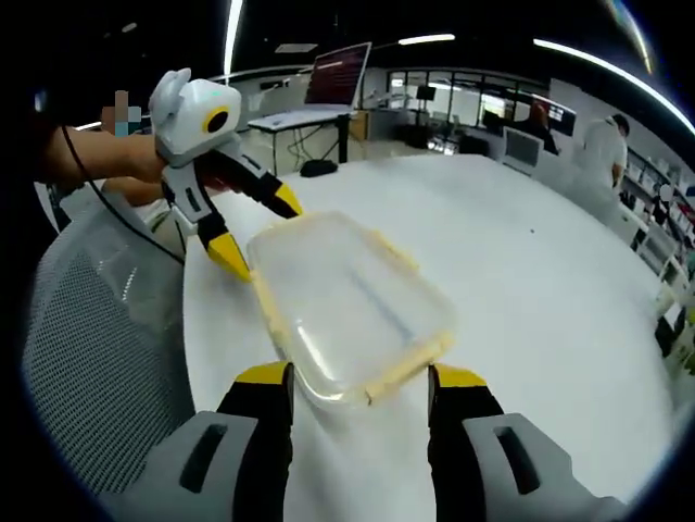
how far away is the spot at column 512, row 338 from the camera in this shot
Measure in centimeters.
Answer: About 19.2 centimeters.
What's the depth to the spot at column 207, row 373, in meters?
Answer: About 0.160 meters.
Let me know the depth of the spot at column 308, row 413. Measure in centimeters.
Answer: About 14.6 centimeters.
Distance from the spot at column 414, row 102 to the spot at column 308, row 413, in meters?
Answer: About 5.739 meters.
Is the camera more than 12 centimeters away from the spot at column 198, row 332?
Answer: Yes.
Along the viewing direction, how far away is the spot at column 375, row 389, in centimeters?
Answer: About 10.0 centimeters.
